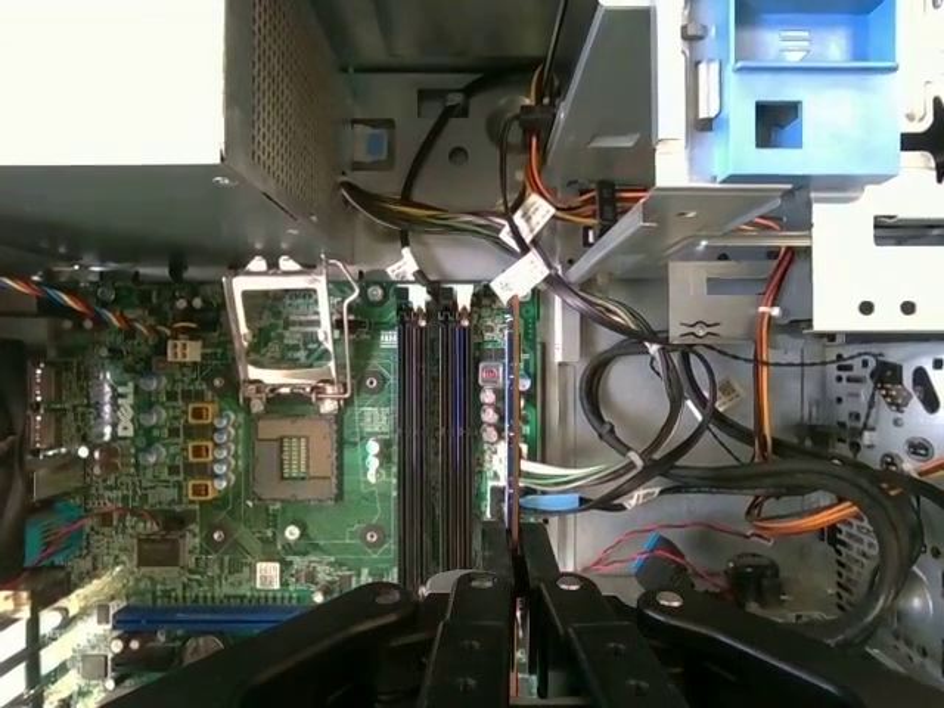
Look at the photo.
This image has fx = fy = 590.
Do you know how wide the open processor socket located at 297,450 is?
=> Something like 1.5in.
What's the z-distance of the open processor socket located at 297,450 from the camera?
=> The depth is 11.1in.
